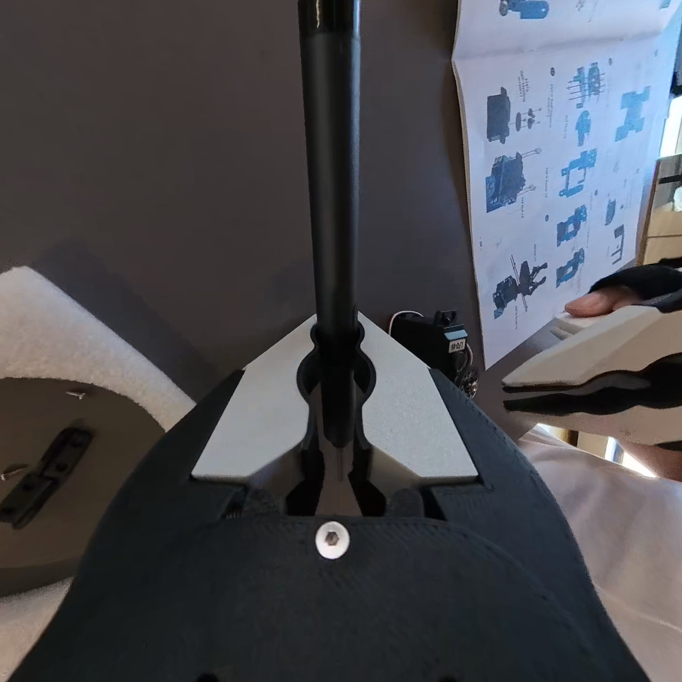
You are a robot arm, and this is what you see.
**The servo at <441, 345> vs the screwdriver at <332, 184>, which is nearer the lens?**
Pretty sure it's the screwdriver.

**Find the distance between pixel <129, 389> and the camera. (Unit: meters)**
Roughly 0.11 m.

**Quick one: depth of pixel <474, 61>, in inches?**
The camera is 7 in from pixel <474, 61>.

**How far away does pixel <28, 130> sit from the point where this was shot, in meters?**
Somewhere near 0.09 m.

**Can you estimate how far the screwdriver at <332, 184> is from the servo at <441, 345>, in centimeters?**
My estimate is 10 cm.

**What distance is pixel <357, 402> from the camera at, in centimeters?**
The depth is 17 cm.

